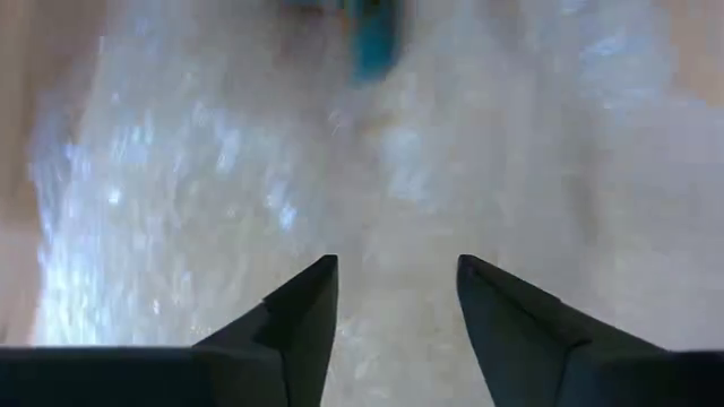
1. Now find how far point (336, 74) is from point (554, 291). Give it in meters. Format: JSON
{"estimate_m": 0.134}
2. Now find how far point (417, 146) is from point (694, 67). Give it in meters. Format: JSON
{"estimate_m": 0.133}
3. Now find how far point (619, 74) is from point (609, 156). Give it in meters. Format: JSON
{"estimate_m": 0.039}
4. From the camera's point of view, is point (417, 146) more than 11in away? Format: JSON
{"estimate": false}
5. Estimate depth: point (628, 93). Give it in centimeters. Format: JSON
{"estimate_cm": 16.5}
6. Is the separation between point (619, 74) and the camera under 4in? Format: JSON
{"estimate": false}
